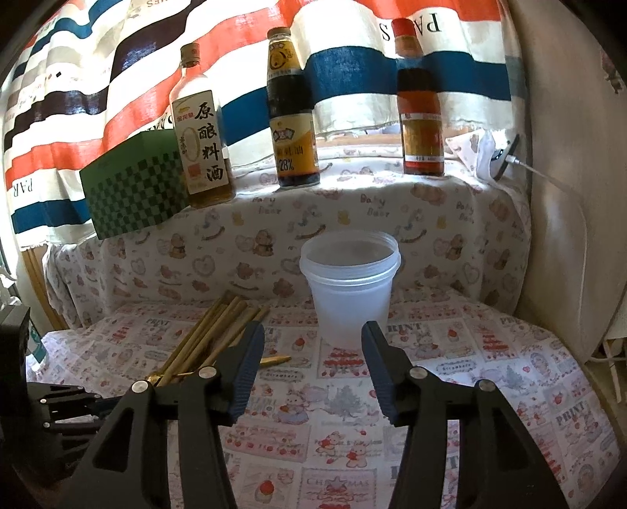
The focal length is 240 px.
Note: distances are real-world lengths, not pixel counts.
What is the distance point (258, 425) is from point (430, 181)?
327 millimetres

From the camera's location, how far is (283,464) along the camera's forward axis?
133mm

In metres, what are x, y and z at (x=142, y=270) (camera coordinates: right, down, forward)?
(-0.286, 0.010, 0.328)

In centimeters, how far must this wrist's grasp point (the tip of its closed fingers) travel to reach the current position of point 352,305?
8.8

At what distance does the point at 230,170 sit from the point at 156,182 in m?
0.107

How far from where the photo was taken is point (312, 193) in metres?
0.277

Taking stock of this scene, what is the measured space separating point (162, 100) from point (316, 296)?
426mm

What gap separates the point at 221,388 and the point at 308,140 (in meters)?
0.293

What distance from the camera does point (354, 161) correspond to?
36.0 centimetres

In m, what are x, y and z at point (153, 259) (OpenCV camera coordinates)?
(-0.252, -0.007, 0.318)

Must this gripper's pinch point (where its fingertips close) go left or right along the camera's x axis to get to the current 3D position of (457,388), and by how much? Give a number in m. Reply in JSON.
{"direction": "right", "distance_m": 0.050}

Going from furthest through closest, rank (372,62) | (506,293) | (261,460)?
(506,293), (372,62), (261,460)

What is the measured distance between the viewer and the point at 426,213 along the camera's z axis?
275mm

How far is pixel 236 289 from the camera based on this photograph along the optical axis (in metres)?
0.338

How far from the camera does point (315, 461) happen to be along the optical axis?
135 millimetres

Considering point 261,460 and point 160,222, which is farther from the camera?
point 160,222

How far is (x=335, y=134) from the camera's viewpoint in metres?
0.247

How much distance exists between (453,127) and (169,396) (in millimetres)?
390

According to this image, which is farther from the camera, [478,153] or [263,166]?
[263,166]

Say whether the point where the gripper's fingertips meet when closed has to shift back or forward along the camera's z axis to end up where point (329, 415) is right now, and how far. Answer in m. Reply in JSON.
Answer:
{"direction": "forward", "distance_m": 0.044}

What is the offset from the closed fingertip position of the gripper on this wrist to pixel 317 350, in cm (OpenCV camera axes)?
(0.3, 5.6, 11.7)

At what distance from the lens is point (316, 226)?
29.4 cm

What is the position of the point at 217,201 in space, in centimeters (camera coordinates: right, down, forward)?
(-13.2, -8.7, 30.3)

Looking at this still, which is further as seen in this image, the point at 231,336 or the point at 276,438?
the point at 231,336

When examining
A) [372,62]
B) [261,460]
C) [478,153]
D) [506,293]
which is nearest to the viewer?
[261,460]

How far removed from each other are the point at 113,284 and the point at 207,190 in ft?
0.954

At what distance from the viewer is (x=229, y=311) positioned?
320 millimetres
